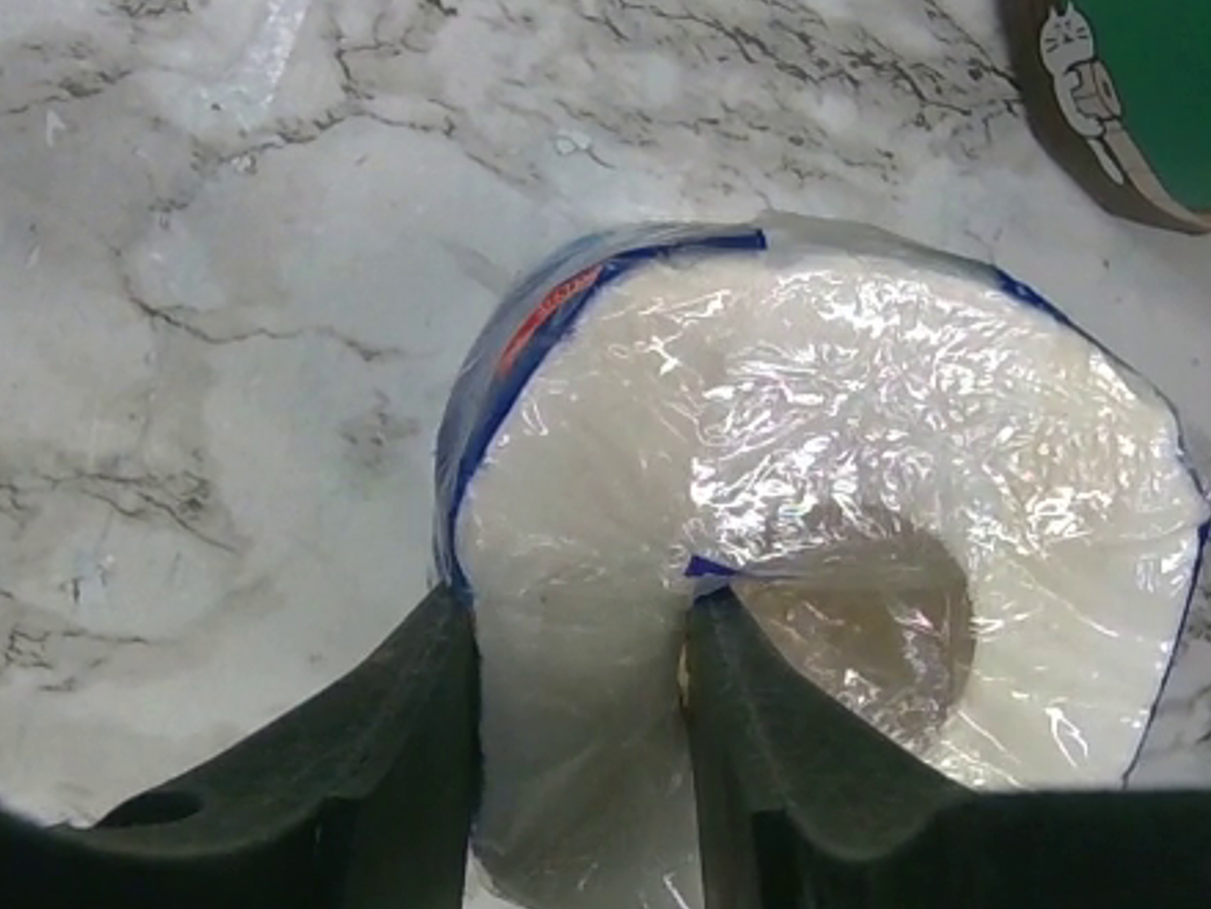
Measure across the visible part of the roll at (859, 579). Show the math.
Actual size ≈ 9.6 cm
Edges: (478, 631), (1201, 534)
Apparent size = √((1201 − 478)² + (631 − 534)²) = 729 px
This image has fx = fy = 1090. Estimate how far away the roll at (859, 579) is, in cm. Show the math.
Distance from the camera = focal length × actual size / apparent size = 1090 × 9.6 / 729 = 14.4 cm
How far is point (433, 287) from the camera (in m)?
0.230
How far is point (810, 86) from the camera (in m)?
0.236
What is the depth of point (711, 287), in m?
0.129
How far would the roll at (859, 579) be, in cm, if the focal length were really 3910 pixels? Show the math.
Distance from the camera = focal length × actual size / apparent size = 3910 × 9.6 / 729 = 51.5 cm
